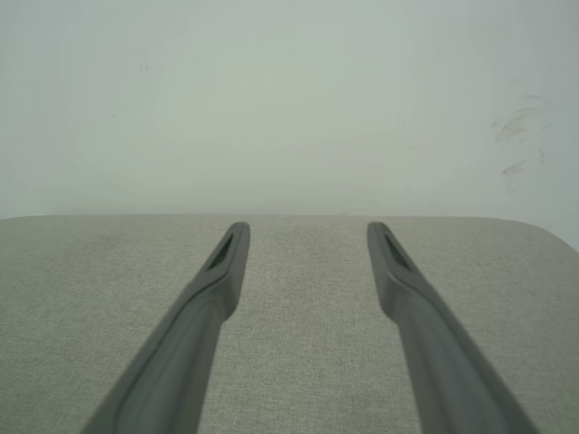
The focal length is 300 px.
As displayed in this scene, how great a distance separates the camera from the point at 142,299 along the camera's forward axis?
13.36 inches

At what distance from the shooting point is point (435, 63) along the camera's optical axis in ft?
1.689

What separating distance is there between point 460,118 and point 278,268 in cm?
46.9

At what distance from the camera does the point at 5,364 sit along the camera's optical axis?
0.914ft

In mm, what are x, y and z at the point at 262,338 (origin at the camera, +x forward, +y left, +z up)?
(281, 25, -115)

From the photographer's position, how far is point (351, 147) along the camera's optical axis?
61.1cm

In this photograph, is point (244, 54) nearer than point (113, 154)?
Yes

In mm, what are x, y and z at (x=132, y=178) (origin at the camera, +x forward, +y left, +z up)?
(726, 379, 95)

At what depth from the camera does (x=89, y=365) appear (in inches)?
10.73

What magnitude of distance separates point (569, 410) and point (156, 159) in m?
0.770

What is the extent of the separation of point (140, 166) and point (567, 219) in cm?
99.1

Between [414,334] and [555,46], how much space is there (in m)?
0.678

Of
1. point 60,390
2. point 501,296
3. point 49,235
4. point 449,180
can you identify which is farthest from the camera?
point 449,180

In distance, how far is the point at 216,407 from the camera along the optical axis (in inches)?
9.11

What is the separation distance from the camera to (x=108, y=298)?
0.346m

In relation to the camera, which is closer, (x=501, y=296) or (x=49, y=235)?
(x=501, y=296)

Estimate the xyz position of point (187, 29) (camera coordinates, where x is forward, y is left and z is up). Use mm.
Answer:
(554, 194, 357)

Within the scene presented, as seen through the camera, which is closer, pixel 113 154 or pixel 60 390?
pixel 60 390

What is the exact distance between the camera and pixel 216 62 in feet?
1.883

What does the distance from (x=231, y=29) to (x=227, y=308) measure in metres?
0.600

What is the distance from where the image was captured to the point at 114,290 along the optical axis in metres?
0.356

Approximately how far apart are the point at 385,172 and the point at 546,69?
338mm

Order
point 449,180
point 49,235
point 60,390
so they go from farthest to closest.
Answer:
point 449,180, point 49,235, point 60,390
